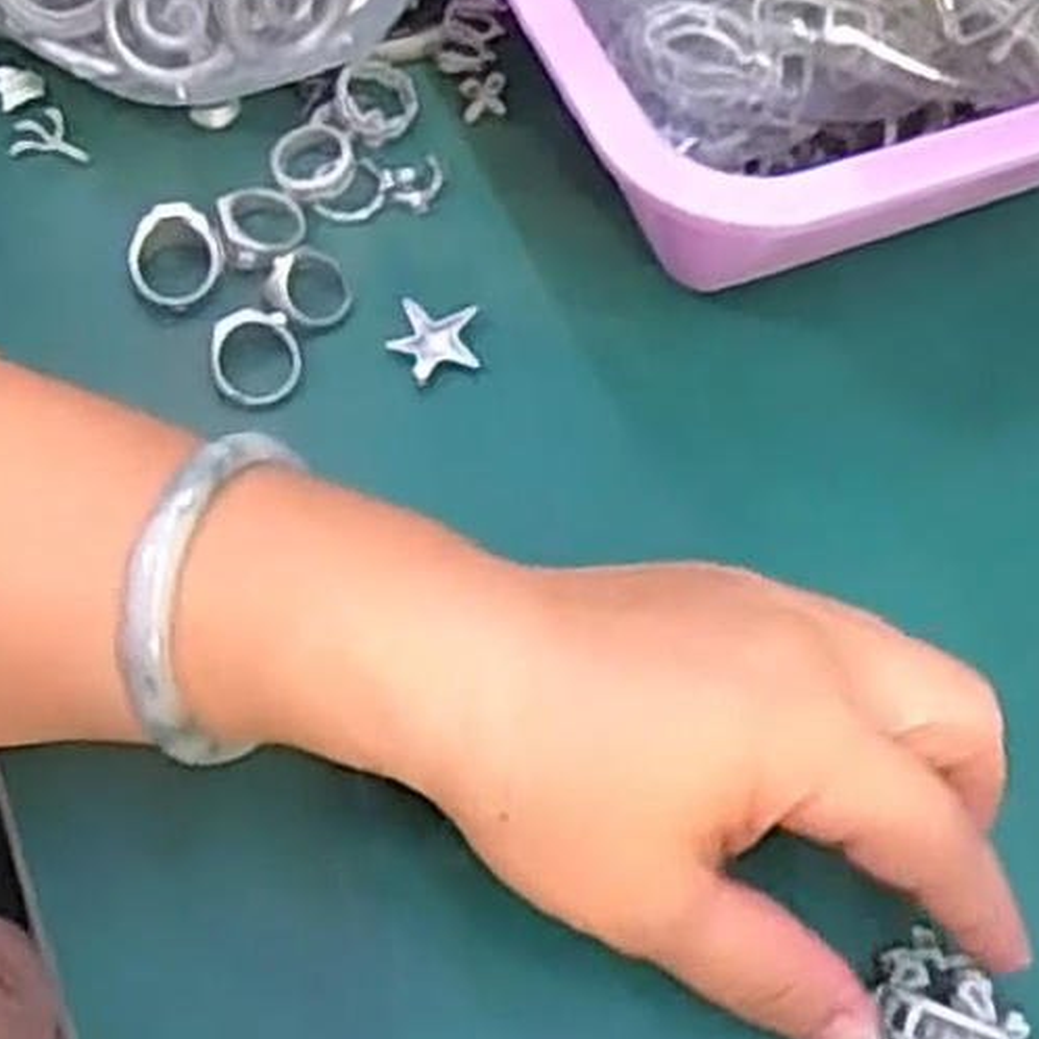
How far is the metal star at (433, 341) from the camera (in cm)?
39.9
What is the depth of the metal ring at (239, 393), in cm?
39.1
